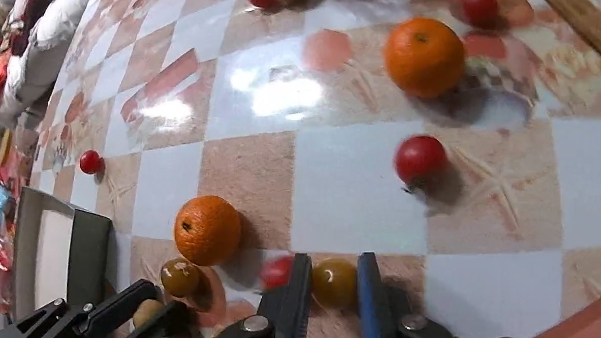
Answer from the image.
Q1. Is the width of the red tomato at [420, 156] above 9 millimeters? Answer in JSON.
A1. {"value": true}

